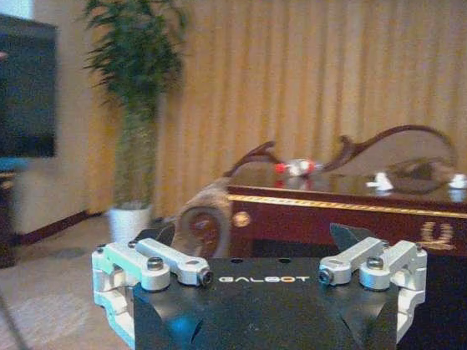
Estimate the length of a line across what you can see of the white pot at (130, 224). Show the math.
Physical size ≈ 28.9 cm
Edge pixels: (109, 226), (149, 223)
Size in pixels = √((149 − 109)² + (226 − 223)²) = 40 px
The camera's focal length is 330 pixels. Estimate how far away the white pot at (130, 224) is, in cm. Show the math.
Depth = focal length × physical size / size in pixels = 330 × 28.9 / 40 = 238.4 cm
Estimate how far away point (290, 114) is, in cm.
302.7
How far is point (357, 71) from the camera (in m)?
2.899
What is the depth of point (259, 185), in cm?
97.4
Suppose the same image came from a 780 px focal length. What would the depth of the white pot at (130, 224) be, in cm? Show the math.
Depth = focal length × physical size / size in pixels = 780 × 28.9 / 40 = 563.5 cm
